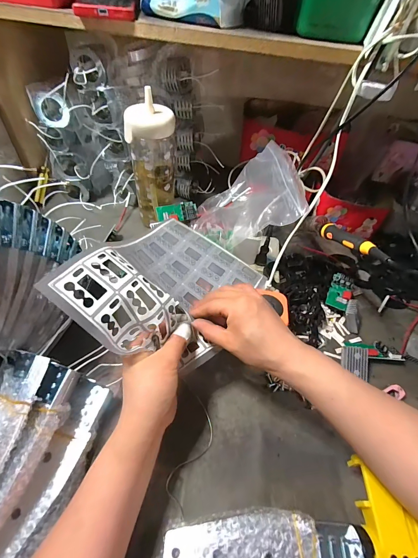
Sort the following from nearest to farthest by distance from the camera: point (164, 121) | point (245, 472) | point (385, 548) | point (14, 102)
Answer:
1. point (385, 548)
2. point (245, 472)
3. point (164, 121)
4. point (14, 102)

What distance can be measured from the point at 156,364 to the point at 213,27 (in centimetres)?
44.6

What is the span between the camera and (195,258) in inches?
15.66

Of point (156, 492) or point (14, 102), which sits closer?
point (156, 492)

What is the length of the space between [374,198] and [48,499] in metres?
0.720

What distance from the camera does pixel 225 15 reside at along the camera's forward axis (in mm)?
369

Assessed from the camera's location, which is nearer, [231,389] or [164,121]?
[231,389]

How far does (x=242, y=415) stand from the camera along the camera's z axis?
34.7 cm

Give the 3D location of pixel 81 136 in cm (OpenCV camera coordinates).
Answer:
(-25.0, -28.0, 53.7)

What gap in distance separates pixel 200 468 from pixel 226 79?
28.17 inches

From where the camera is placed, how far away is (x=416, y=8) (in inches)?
11.19

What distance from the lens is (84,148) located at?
0.544 metres

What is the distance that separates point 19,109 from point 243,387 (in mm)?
622

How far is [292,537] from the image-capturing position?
0.841 feet

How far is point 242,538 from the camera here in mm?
256

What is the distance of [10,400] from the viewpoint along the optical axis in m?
0.268

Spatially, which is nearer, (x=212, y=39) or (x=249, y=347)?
(x=249, y=347)

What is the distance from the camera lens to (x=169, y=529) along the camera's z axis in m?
0.263

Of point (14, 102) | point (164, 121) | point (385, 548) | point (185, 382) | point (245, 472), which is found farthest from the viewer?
point (14, 102)

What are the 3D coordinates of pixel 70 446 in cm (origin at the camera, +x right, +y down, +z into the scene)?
(-14.8, 17.8, 29.1)

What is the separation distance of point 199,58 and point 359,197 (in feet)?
1.500

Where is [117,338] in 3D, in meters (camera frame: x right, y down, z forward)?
(-0.087, 0.057, 0.261)

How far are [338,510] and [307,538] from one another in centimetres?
5.7
